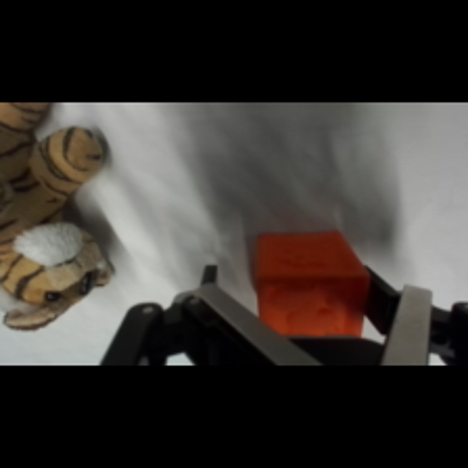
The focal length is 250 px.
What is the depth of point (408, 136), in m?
0.138
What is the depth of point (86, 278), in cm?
14.6
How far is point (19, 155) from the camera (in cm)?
14.4
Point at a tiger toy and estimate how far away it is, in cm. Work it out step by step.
Pixel: (47, 264)
Edges: (56, 132), (56, 318)
Apparent size = 318 - 132 = 186 px
Actual size ~ 10.3 cm
Distance = focal length * actual size / apparent size = 250 * 10.3 / 186 = 13.8 cm
